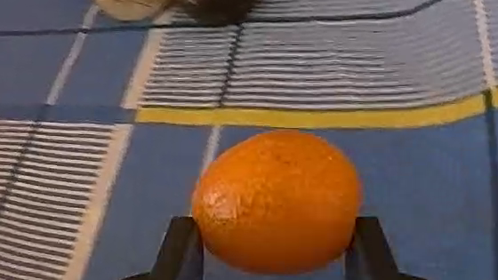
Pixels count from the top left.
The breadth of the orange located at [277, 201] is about 3.6 cm.
